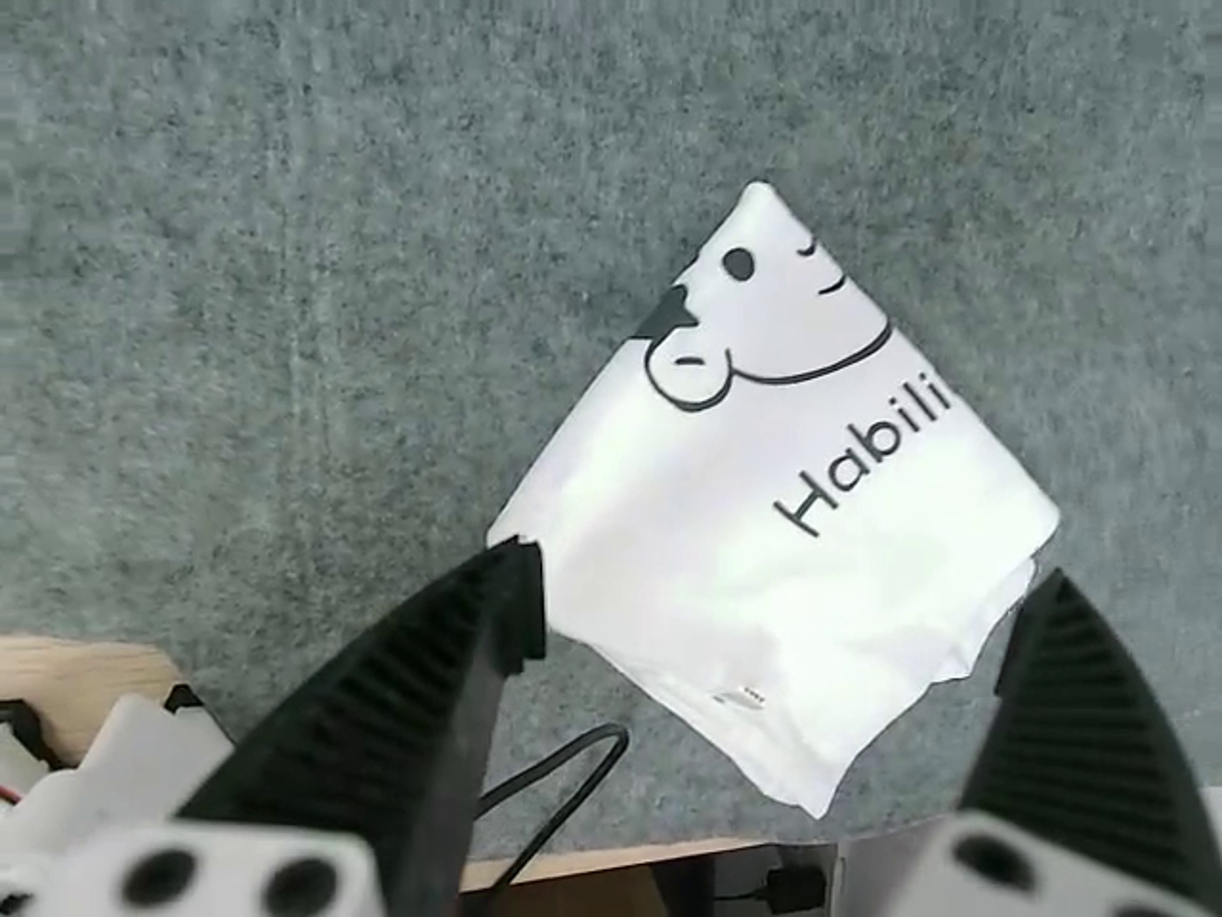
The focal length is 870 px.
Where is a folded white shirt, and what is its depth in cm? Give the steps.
Position in the image: (842, 574)
Edges: (649, 694), (919, 353)
Size in the image = sqrt((919 - 649)**2 + (694 - 353)**2) = 435 px
Physical size ~ 14.3 cm
Distance from the camera = focal length * physical size / size in the image = 870 * 14.3 / 435 = 28.6 cm
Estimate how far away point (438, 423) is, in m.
0.27
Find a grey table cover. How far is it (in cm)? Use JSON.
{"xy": [287, 232], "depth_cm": 24.9}
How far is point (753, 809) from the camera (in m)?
0.33
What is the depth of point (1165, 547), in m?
0.35
